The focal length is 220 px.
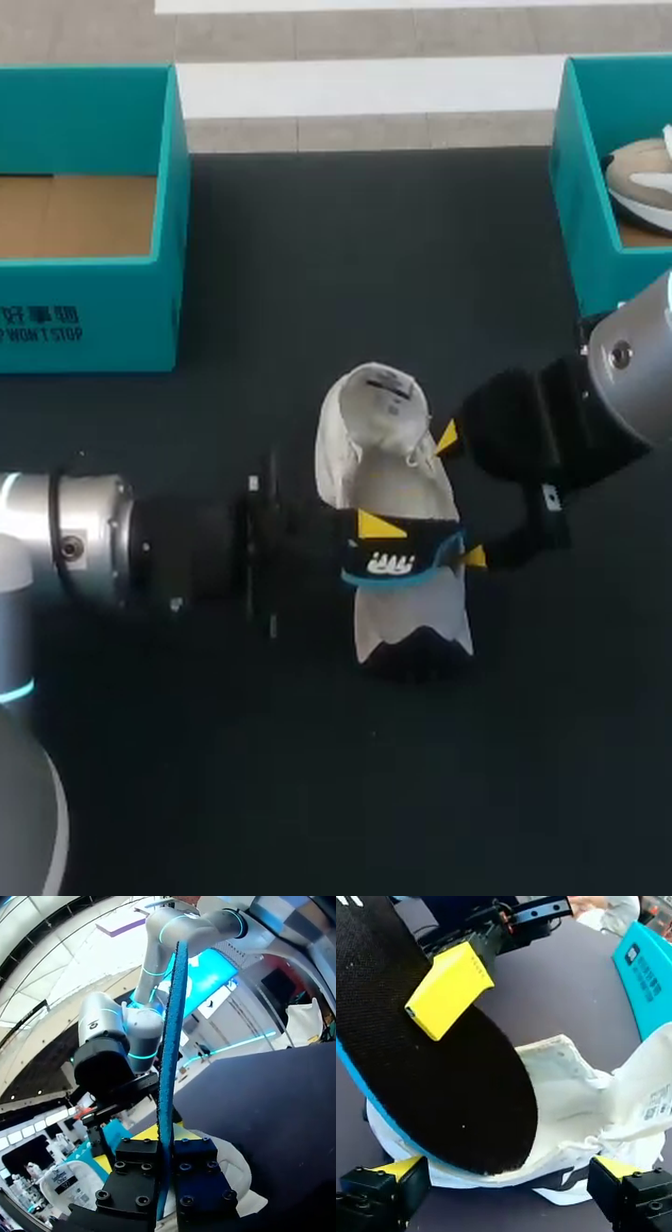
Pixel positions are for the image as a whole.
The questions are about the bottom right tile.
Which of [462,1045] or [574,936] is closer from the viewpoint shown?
[462,1045]

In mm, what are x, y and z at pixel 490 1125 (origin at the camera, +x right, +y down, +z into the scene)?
(-7, 31, 111)

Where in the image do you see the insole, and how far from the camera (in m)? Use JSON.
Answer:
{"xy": [369, 956], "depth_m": 0.062}

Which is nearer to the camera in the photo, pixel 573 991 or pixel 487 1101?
pixel 487 1101

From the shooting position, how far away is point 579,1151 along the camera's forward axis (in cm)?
11.4

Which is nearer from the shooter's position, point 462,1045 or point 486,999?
point 462,1045

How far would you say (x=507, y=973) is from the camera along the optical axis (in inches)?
14.30

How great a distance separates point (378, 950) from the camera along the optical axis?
2.57 inches

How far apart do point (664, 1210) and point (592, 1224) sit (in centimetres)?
17.9

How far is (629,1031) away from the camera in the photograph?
36.2 centimetres

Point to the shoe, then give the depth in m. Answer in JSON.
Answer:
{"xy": [623, 1105], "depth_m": 0.141}

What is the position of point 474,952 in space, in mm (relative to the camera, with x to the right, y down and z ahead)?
(-13, -48, 89)

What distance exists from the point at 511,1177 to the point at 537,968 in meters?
0.377

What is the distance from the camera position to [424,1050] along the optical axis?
84mm

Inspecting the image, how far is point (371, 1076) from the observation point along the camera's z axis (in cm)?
6.2

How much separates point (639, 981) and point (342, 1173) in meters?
0.575

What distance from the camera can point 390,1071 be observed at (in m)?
0.069

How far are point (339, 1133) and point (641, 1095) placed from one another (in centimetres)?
26.7

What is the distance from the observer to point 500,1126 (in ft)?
0.383
